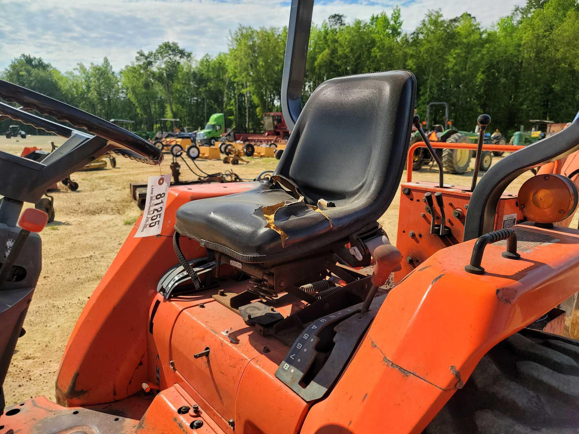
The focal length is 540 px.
Prompt: length the auction tag near (154, 206) please
(in cm) Round it. Write numbers in words.
Response: sixteen centimetres

Prompt: Tell me how wide the black hose near (186, 263) is. (in cm) Round it. Write numbers in words.
Response: two centimetres

Prompt: Estimate how far from the lens the black hose near (186, 263) is. (in cm) Round it. Write numbers in words.
Response: one hundred forty centimetres

Prompt: Would you say the auction tag near (154, 206) or the orange sheet metal panel near (125, 311) is farther from the camera?
Response: the orange sheet metal panel

